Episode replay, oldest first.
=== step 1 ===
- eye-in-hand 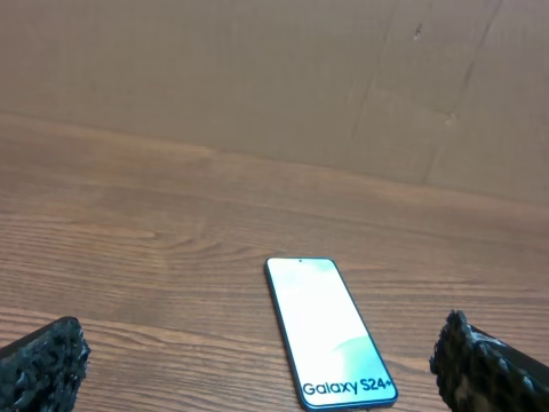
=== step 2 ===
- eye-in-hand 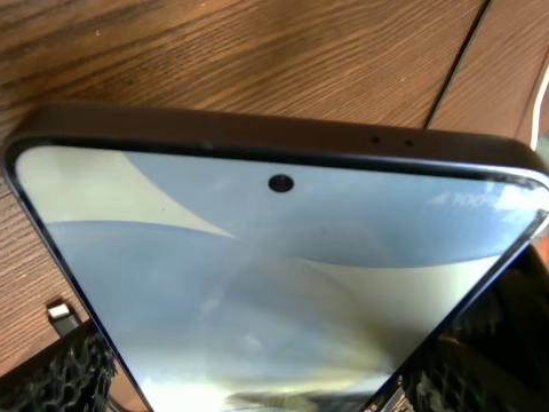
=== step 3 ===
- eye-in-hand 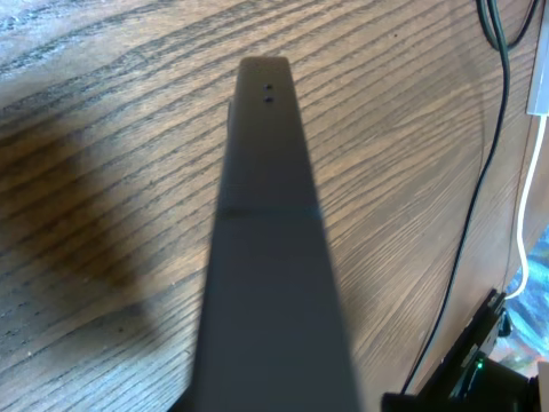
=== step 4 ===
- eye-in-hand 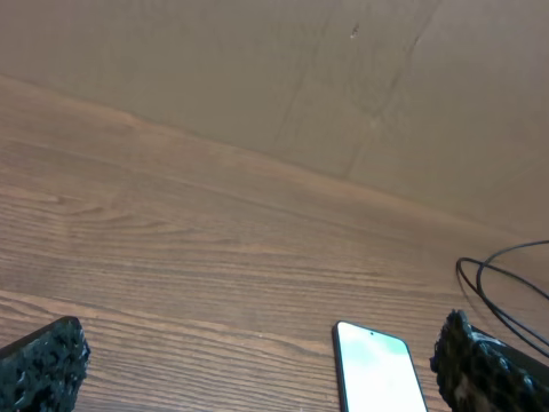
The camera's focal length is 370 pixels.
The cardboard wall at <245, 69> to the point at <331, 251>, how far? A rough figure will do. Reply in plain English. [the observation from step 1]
The direct distance between the cardboard wall at <245, 69> and the point at <331, 251> works out to 299 mm.
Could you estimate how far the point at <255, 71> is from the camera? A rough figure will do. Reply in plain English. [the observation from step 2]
The distance between the camera and the point at <255, 71> comes out to 173 mm.
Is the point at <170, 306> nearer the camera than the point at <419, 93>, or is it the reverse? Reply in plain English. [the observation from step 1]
Between the point at <170, 306> and the point at <419, 93>, the one more in the foreground is the point at <170, 306>.
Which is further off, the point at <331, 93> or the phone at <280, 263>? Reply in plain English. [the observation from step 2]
In terms of distance to the camera, between the point at <331, 93> and the phone at <280, 263> the larger belongs to the point at <331, 93>.
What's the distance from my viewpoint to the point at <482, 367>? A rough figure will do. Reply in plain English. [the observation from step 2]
From where the picture was taken, the point at <482, 367> is about 70 mm away.
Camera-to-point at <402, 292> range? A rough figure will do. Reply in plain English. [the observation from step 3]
The point at <402, 292> sits 334 mm from the camera.
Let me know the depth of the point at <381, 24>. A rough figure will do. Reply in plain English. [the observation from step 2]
The picture puts the point at <381, 24> at a depth of 209 mm.
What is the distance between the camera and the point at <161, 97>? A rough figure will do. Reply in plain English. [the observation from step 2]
The camera sees the point at <161, 97> at a depth of 152 mm.
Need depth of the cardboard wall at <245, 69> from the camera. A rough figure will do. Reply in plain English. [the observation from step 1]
Seen from the camera, the cardboard wall at <245, 69> lies at a depth of 542 mm.
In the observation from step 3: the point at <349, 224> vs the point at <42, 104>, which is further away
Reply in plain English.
Ranking the point at <349, 224> and the point at <42, 104> by depth, the farther comes out as the point at <349, 224>.
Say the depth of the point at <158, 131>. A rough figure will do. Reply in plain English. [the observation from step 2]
Along the camera's viewing axis, the point at <158, 131> is 52 mm out.
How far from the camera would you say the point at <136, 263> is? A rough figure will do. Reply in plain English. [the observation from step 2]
The distance from the camera to the point at <136, 263> is 66 mm.
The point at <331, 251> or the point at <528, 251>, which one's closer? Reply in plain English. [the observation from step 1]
The nearer to the camera, of the point at <528, 251> and the point at <331, 251>, is the point at <331, 251>.
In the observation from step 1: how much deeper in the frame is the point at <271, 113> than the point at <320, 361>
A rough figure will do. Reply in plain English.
From the camera, the point at <271, 113> is more distant than the point at <320, 361> by 288 mm.
